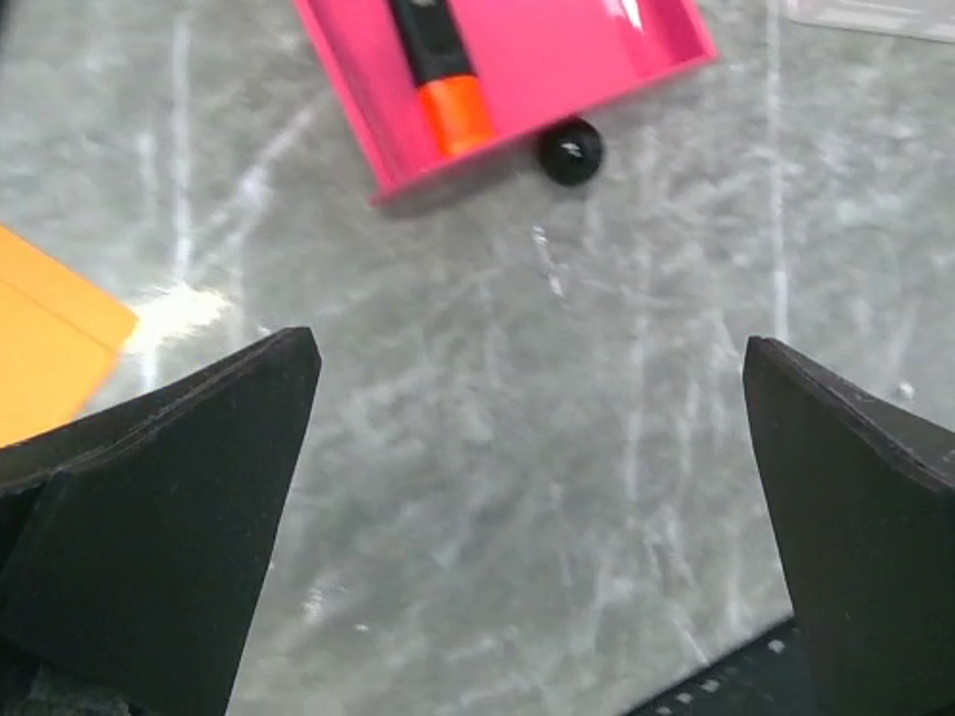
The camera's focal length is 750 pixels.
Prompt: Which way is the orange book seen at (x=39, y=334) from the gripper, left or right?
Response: Left, judging by the image.

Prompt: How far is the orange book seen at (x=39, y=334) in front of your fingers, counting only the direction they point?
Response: That'd be 6.8 centimeters.

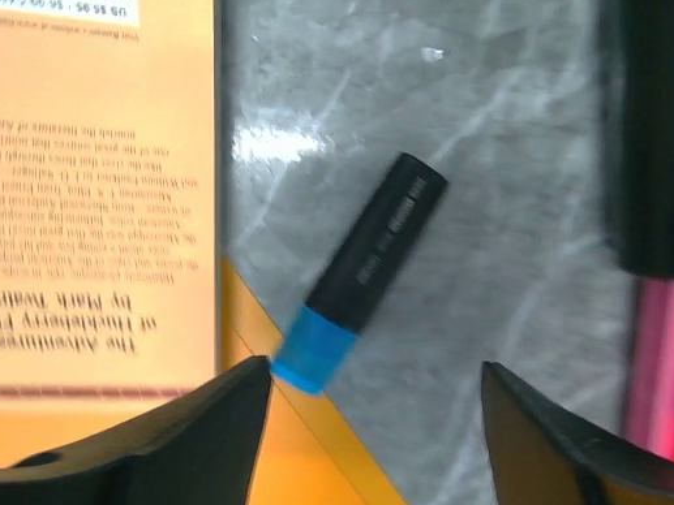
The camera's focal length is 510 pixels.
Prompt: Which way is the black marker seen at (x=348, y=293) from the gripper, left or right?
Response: Left, judging by the image.

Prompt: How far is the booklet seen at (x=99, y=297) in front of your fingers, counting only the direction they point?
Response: That'd be 3.8 centimeters.

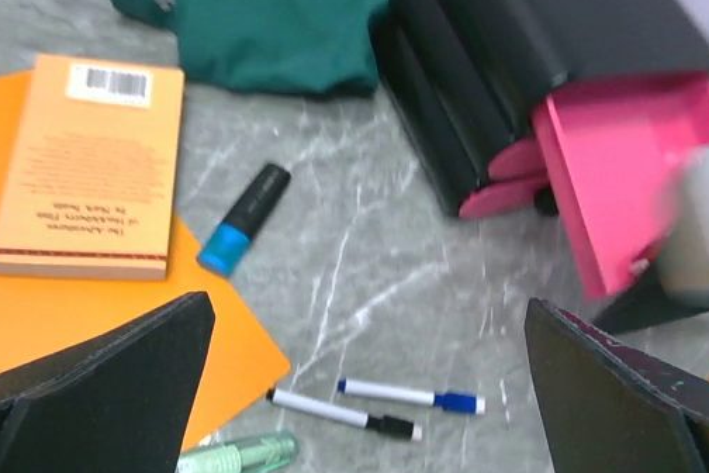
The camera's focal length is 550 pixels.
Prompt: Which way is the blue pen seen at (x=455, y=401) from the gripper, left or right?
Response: Right, judging by the image.

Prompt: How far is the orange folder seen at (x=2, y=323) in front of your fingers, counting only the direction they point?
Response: That'd be 9.6 centimeters.

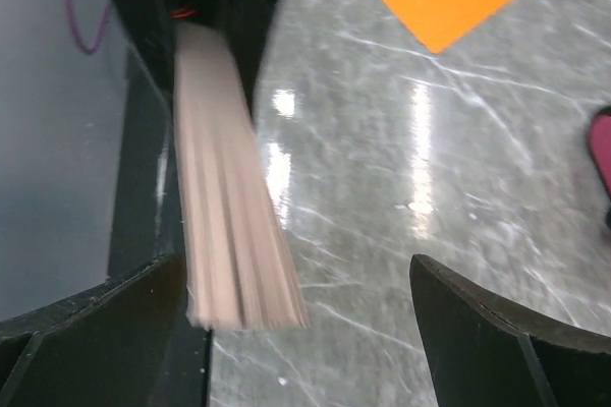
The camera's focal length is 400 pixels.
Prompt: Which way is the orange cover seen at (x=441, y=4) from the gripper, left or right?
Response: Right, judging by the image.

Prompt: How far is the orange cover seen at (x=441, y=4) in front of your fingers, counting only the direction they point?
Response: That'd be 37.2 centimeters.

